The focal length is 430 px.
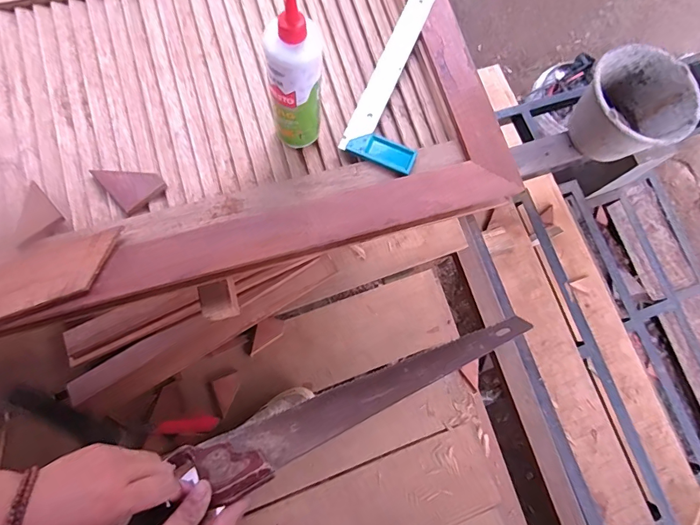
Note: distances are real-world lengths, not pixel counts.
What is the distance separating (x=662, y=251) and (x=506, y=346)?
1146mm

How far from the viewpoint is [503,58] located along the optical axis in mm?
2005

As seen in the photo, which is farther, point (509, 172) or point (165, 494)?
point (509, 172)

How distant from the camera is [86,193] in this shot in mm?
587

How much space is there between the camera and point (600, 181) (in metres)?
1.572

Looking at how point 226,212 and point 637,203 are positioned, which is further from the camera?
point 637,203

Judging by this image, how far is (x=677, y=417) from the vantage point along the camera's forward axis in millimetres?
1643

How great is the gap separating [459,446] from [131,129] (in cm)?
95.3

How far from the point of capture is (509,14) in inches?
80.75

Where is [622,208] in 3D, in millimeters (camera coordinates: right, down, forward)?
(1165, -229, 1839)

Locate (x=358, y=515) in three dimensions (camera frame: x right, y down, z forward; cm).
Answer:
(1.8, 58.4, 98.3)

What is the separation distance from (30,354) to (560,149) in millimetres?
1439

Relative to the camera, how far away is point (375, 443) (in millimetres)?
1016

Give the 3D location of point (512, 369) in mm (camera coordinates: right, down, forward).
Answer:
(434, 287, 1143)

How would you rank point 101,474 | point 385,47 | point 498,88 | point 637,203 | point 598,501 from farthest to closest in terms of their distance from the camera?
point 637,203 → point 498,88 → point 598,501 → point 385,47 → point 101,474

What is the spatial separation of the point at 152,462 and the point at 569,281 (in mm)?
1460

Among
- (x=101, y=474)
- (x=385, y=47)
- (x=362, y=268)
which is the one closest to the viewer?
(x=101, y=474)

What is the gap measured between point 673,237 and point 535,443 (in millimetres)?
1246

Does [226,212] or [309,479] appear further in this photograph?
[309,479]

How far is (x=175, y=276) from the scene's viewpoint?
1.824 ft

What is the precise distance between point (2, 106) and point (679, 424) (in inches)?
86.59

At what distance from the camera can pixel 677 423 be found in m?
1.643

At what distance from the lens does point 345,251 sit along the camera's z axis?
109.3 centimetres
